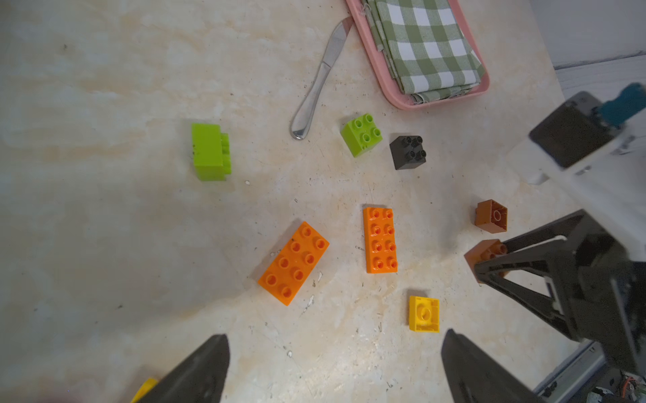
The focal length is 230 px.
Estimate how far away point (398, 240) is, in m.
0.25
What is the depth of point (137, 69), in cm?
18.4
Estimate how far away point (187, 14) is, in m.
0.21
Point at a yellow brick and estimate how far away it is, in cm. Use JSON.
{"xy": [424, 314], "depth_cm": 23.5}
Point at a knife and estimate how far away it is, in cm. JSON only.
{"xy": [315, 94], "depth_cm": 24.3}
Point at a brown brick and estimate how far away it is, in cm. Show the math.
Pixel: (490, 216)
Opposite edges: (490, 232), (491, 199)
Size in the image = √((491 − 490)² + (232 − 199)²) = 33 px
Real size ≈ 4.0 cm
Depth = focal length × real size / size in the image = 230 × 4.0 / 33 = 27.9 cm
